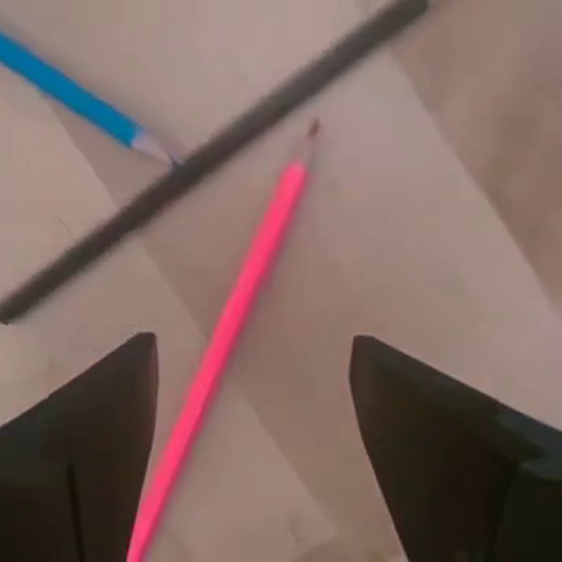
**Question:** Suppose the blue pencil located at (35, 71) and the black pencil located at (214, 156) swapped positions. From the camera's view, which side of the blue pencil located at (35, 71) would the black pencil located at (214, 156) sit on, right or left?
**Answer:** left

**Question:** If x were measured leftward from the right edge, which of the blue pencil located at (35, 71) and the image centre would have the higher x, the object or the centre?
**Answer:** the object

